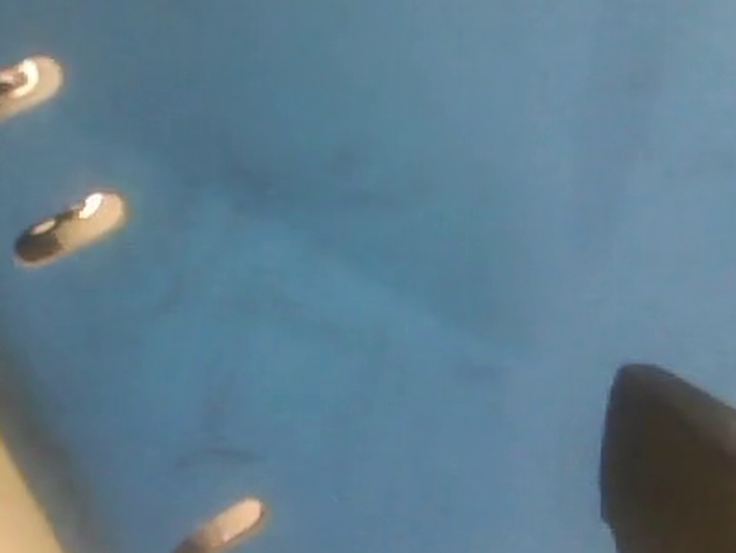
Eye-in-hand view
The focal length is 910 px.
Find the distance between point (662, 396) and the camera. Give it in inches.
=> 4.6
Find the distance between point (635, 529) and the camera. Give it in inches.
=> 4.5
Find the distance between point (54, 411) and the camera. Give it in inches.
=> 4.9
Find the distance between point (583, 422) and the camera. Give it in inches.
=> 7.0
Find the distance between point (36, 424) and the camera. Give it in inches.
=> 5.0
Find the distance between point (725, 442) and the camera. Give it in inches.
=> 4.1
